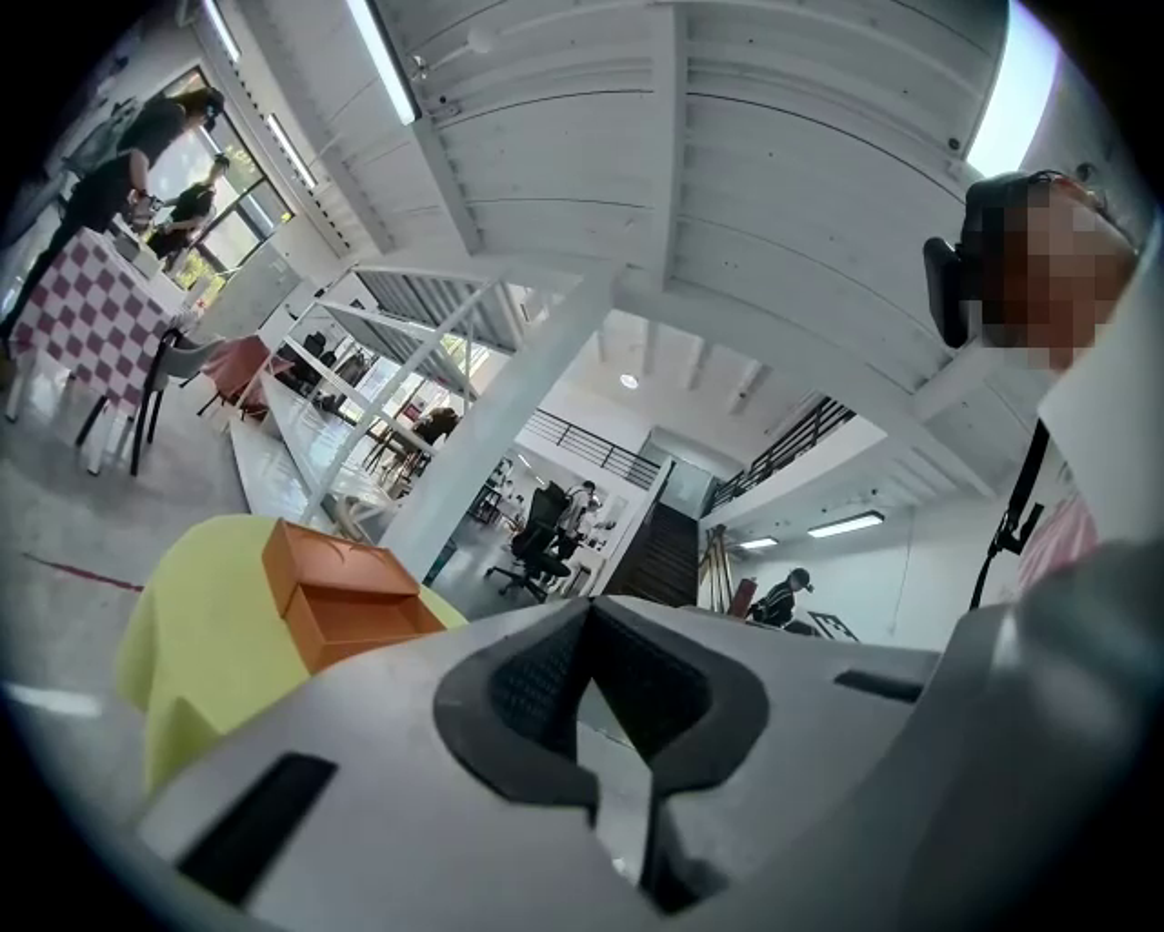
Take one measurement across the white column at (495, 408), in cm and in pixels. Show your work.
Physical size: about 30.1 cm
Endpoints: (480, 397), (521, 427)
Apparent size = sqrt((521 - 480)^2 + (427 - 397)^2) = 51 px
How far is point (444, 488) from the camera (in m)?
1.350
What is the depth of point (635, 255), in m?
1.776
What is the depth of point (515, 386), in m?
1.529
